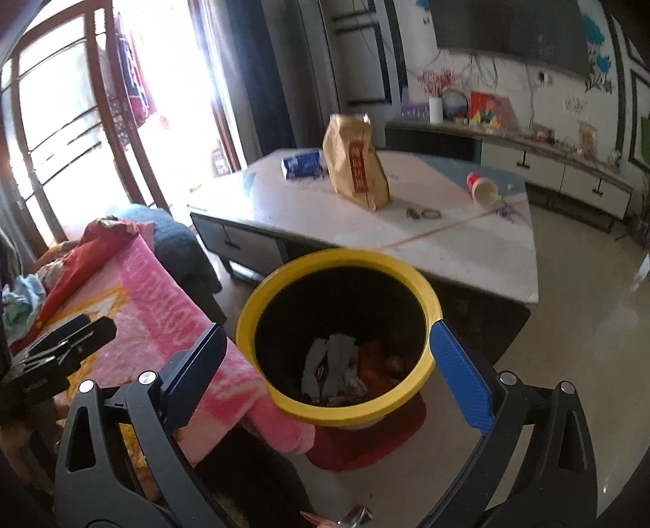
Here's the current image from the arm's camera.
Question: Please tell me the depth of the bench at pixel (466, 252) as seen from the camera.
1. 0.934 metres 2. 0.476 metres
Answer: 2.

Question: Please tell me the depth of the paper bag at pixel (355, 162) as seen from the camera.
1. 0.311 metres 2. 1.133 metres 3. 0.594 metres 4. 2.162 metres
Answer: 3.

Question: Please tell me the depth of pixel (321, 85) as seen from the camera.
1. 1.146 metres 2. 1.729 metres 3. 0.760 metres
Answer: 2.

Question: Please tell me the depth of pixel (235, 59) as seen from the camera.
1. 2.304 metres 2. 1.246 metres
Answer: 2.

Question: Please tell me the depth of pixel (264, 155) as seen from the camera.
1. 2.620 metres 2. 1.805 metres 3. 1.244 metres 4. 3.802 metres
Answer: 2.

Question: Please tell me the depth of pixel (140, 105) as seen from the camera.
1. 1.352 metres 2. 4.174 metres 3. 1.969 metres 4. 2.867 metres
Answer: 1.

